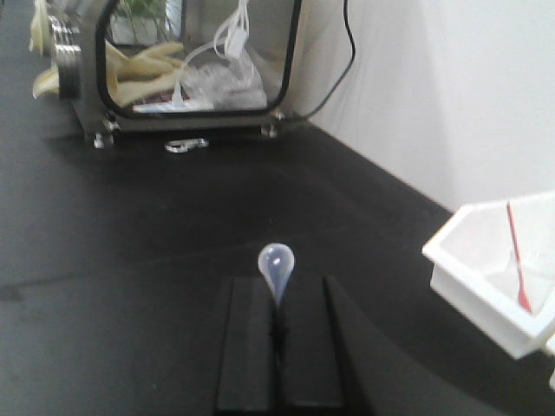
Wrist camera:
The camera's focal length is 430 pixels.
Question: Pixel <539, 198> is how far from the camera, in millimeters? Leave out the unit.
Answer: 624

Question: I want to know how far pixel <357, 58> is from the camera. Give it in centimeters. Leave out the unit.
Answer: 100.0

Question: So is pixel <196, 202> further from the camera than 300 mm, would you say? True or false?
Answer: true

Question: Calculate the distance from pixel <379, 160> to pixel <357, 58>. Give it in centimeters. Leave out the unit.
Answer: 24.7

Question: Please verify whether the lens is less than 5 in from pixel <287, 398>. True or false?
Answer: true

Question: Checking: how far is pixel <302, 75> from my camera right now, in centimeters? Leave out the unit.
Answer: 121.0

